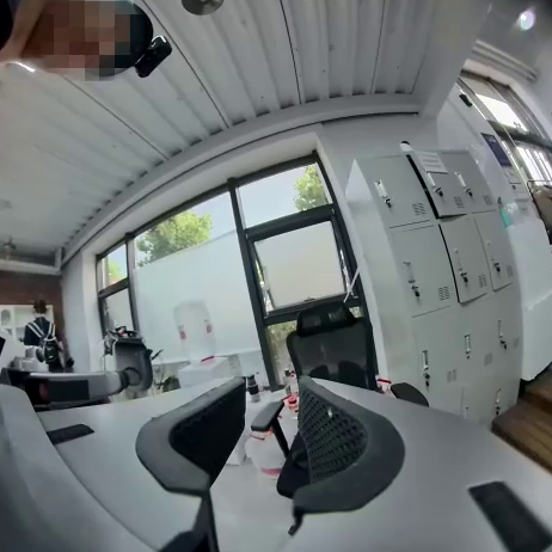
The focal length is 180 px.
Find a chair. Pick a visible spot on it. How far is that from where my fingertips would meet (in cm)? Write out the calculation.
Where the fingertips would meet: pixel (254, 375), depth ≈ 10.7 cm
Chair: pixel (332, 339), depth ≈ 100.3 cm
Forward = object depth - fingertip depth = 100.3 - 10.7 = 89.6 cm
Right of the fingertips ≈ 40.0 cm
Down from the fingertips ≈ 23.4 cm
Total distance = √(forward² + right² + down²) = √(89.6² + 40.0² + 23.4²) = 100.9 cm
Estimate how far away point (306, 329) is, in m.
1.06
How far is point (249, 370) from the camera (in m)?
1.72
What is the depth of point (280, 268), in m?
1.77
